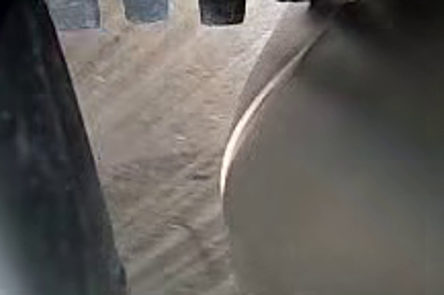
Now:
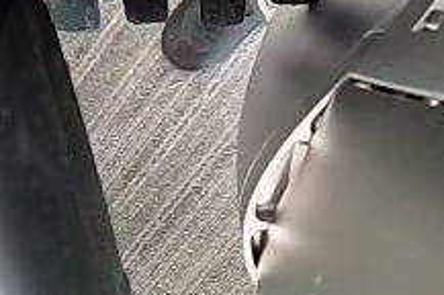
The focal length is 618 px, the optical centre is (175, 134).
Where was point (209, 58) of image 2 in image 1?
out of view
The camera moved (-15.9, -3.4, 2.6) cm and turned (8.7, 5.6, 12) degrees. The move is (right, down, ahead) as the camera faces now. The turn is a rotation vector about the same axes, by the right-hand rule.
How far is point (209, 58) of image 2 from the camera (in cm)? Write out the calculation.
Match in image 1: out of view, so can't triangulate
Estimated depth ≈ 59.9 cm
